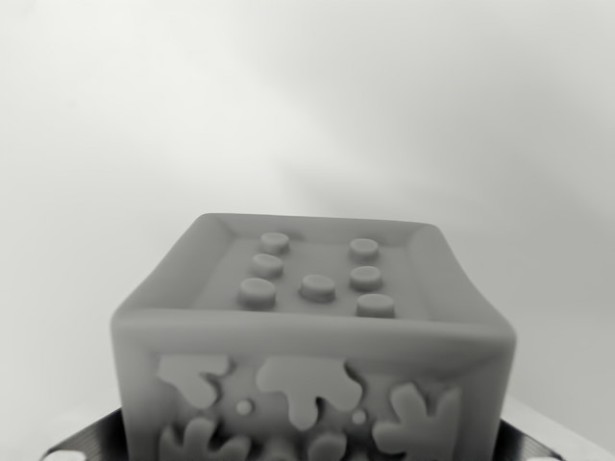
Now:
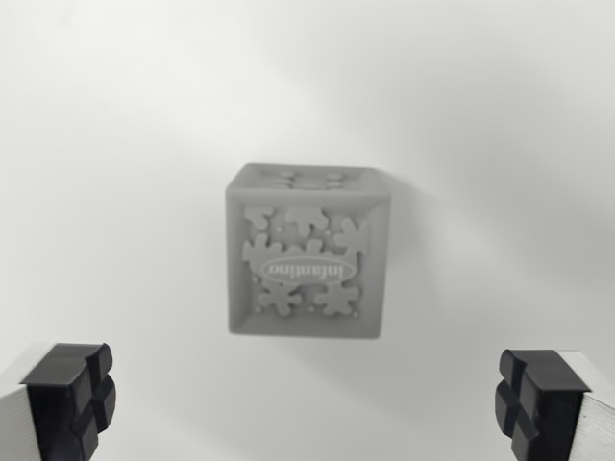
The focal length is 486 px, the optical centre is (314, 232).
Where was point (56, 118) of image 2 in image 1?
[14, 118]
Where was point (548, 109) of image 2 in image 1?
[587, 103]
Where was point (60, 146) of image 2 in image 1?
[19, 150]
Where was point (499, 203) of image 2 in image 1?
[528, 212]
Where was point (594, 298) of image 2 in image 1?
out of view
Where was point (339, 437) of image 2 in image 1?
out of view
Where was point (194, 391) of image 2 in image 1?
hidden
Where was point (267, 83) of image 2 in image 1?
[259, 74]
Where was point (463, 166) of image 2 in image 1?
[488, 170]
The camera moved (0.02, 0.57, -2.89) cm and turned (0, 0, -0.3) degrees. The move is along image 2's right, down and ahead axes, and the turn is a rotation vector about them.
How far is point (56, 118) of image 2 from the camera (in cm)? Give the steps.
In image 1: (14, 118)
Lens distortion: small
Without the rotation = (14, 118) rotated by (0, 0, 0.3) degrees = (15, 116)
Shift in x = 15 - 56 = -41 px
Pixels from centre = 15 - 314 = -299 px
Depth = (focal length * move right - pixels from centre * move ahead) / shift = (486 * 0.02 - (-299) * (-2.89)) / (-41) = (9.72 - 864.11) / (-41) = -854.39 / (-41) = 20.8 cm
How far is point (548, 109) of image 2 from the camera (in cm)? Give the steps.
In image 1: (587, 103)
Lens distortion: small
Without the rotation = (587, 103) rotated by (0, 0, 0.3) degrees = (588, 104)
Shift in x = 588 - 548 = 40 px
Pixels from centre = 588 - 314 = 274 px
Depth = (focal length * move right - pixels from centre * move ahead) / shift = (486 * 0.02 - 274 * (-2.89)) / 40 = (9.72 - (-791.86)) / 40 = 801.58 / 40 = 20.0 cm
